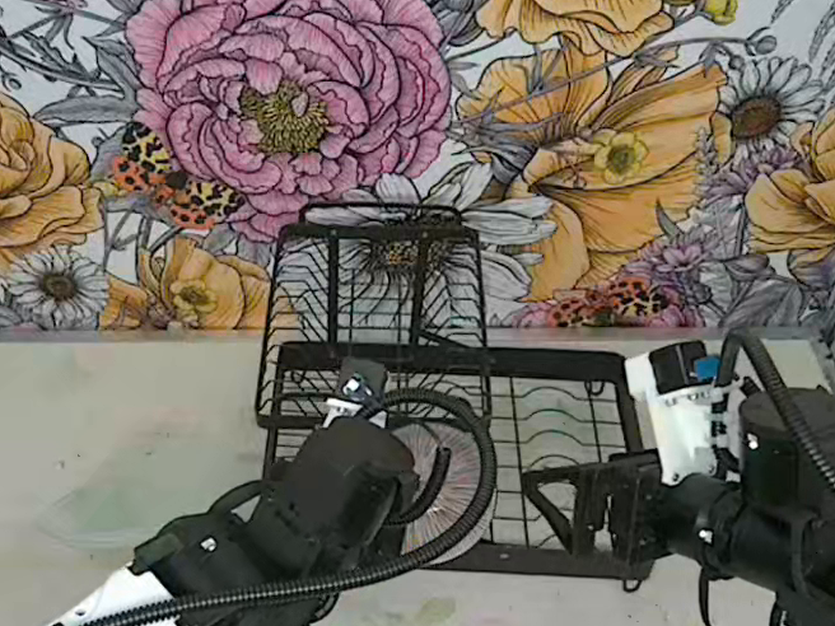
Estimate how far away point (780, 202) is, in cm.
113.0
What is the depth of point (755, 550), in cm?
59.0
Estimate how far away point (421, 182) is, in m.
1.11
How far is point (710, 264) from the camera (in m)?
1.21
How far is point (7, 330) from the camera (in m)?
1.28
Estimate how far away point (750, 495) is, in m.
0.57
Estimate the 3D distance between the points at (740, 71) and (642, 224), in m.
0.20
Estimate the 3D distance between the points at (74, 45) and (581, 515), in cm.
70.6
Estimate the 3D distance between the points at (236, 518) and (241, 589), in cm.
7.9
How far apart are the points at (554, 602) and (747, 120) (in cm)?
56.1
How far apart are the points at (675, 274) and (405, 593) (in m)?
0.55
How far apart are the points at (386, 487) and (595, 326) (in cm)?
81.7
